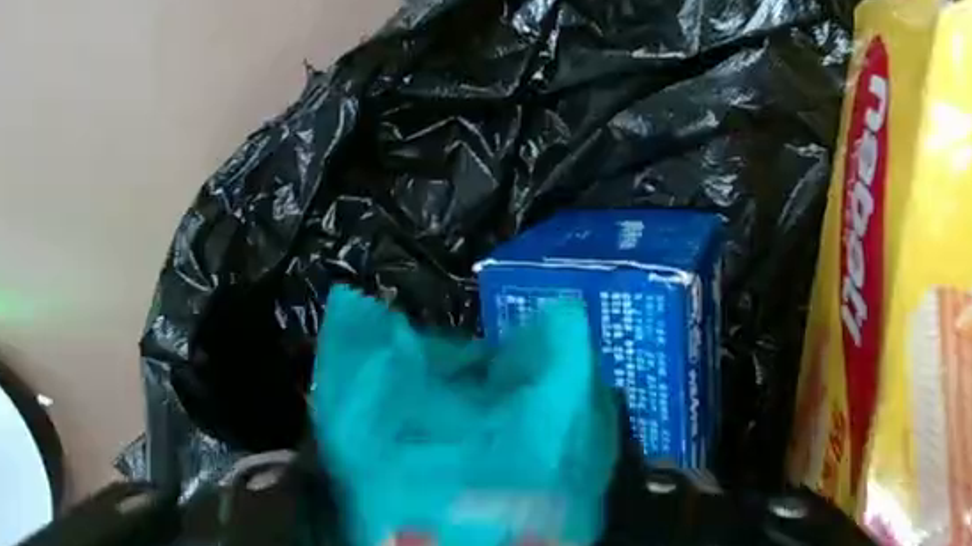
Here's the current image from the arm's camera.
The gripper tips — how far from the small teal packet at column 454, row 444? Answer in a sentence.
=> The small teal packet at column 454, row 444 lies roughly 1.6 inches from the fingertips.
